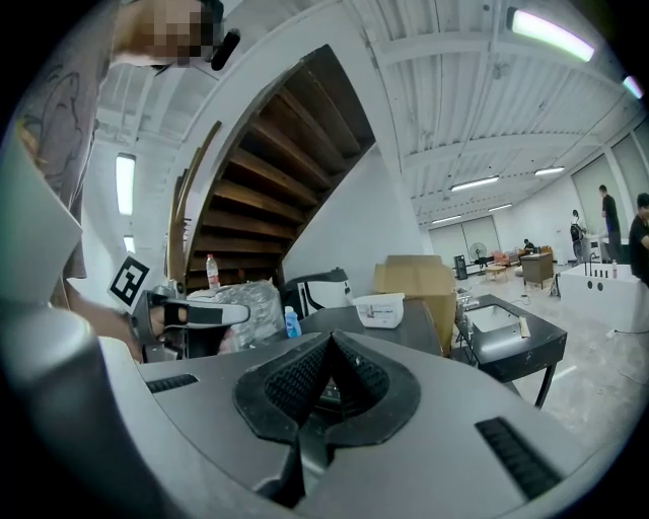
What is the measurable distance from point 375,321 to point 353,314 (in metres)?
0.237

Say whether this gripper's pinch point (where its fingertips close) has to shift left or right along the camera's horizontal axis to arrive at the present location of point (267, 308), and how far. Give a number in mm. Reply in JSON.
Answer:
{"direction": "left", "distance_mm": 395}

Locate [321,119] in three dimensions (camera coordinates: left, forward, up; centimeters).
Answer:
(7.5, 109.5, 125.6)

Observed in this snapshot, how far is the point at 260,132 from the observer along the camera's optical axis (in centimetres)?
83.7

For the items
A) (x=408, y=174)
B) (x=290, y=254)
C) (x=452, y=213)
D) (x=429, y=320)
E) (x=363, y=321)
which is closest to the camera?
(x=429, y=320)

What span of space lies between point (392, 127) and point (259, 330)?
7.010 ft

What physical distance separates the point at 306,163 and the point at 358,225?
0.878 m

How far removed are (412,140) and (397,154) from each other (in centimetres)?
41.6

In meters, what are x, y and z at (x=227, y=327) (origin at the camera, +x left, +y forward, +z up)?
(0.141, 0.176, -0.096)

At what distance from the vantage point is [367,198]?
5.651 feet

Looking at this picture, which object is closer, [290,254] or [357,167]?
[357,167]

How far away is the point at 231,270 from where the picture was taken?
5.626 feet

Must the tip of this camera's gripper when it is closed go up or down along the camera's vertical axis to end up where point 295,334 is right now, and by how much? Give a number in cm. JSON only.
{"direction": "down", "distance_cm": 22.0}

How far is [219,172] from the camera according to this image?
0.834m

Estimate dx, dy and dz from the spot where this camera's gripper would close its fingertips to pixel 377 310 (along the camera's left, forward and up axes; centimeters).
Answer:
(-15.4, 34.2, -11.0)

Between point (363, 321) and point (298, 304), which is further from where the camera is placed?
point (298, 304)

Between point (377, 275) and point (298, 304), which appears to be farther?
point (298, 304)

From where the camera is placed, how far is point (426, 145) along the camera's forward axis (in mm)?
1754

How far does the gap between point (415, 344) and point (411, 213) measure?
2.119 m

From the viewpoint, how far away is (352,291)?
1.762m

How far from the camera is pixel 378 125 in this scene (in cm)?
120.9

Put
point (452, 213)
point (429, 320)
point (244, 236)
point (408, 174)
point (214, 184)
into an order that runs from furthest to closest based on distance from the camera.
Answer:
point (452, 213) > point (408, 174) > point (244, 236) > point (214, 184) > point (429, 320)

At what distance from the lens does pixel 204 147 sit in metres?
0.891

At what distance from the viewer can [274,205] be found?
147.3 centimetres

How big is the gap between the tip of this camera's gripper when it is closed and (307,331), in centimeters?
51.0

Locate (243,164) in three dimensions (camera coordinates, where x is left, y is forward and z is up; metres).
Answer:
(0.638, 0.938, 0.692)

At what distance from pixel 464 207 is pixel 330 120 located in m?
5.451
